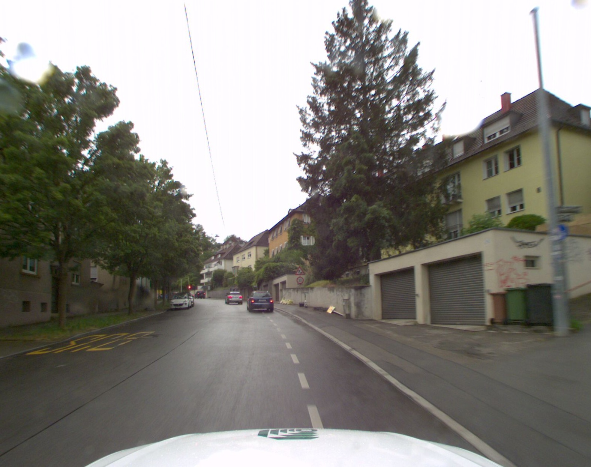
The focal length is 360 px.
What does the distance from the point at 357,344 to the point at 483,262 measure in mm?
4911

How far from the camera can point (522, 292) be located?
938 cm

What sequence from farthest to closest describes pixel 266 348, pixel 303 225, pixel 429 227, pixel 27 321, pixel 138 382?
pixel 303 225 → pixel 429 227 → pixel 27 321 → pixel 266 348 → pixel 138 382

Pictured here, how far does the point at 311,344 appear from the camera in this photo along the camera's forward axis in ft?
33.0

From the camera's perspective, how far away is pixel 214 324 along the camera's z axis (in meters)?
15.5

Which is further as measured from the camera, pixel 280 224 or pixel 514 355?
pixel 280 224

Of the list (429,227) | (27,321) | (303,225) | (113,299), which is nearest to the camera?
(27,321)

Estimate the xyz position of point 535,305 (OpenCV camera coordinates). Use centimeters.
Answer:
(587, 176, 896)

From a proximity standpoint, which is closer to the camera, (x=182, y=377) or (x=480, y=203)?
(x=182, y=377)

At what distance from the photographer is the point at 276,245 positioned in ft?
207

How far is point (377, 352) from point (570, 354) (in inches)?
142

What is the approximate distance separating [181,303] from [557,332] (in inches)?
1138

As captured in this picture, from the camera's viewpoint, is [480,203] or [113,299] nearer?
[480,203]

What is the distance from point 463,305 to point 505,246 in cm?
233

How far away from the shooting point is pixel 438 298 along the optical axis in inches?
528

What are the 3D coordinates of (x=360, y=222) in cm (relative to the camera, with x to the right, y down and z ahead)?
(336, -47, 1932)

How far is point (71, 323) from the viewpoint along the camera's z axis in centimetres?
1483

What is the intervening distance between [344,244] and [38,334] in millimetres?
16842

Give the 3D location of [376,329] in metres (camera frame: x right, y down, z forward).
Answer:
(2.89, 3.40, 12.76)

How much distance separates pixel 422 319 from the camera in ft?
44.9

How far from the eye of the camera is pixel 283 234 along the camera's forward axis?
6030cm

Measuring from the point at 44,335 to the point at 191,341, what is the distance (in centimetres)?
651

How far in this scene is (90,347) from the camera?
10.1 meters
